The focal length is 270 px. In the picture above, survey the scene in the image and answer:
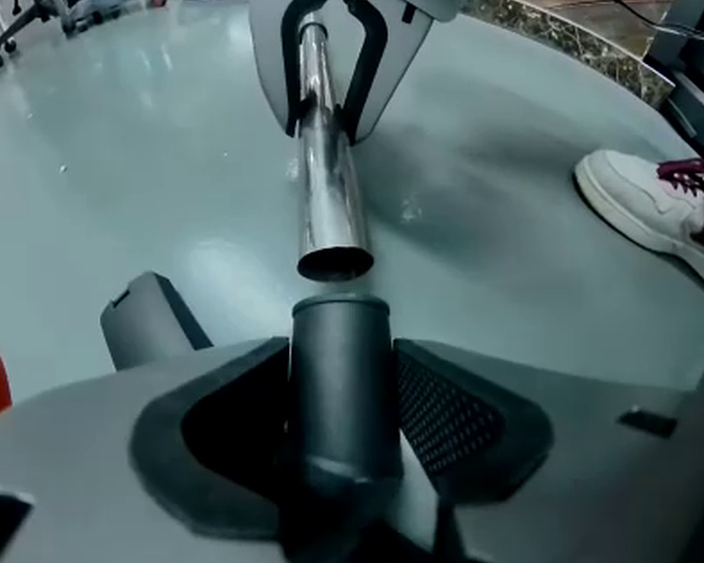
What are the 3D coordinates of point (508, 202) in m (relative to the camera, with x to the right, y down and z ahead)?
(0.139, -0.064, 0.213)

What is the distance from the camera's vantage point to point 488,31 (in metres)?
0.513

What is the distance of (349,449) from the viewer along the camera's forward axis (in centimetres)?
8.5

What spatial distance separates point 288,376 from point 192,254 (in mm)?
113

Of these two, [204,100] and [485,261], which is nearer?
[485,261]

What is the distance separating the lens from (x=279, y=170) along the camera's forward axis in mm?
202

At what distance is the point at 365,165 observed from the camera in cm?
21.4

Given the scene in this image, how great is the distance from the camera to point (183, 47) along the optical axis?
0.315 meters

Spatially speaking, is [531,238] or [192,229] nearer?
[192,229]

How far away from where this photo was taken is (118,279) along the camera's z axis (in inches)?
5.85

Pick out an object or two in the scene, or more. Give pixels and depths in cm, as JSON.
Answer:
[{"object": "dark round collar", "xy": [342, 386], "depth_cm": 9.2}]

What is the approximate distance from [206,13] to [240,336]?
33.29 inches

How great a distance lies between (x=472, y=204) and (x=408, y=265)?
0.283 feet

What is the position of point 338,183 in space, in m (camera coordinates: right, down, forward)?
(-0.007, -0.048, 0.127)

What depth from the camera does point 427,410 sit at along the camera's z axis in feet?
0.268

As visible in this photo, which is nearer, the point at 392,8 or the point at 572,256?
the point at 392,8

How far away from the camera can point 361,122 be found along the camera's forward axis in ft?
0.504

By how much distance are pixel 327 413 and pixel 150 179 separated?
8.95 inches
